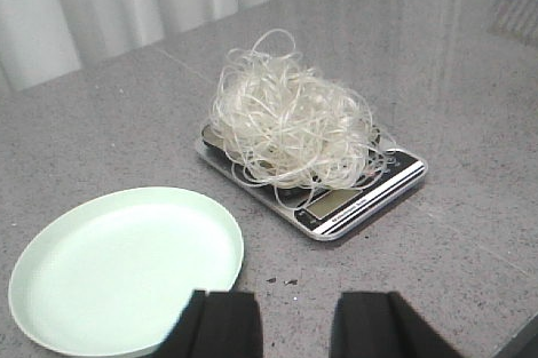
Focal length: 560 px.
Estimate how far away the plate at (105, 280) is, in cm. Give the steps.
Real size ≈ 17.9 cm
Edges: (34, 341), (210, 199)
Apparent size = √((210 - 34)² + (341 - 199)²) = 226 px
Depth = focal length · real size / apparent size = 560 · 17.9 / 226 = 44.4 cm
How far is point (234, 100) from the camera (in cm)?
49.8
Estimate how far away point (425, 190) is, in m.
0.53
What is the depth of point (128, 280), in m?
0.46
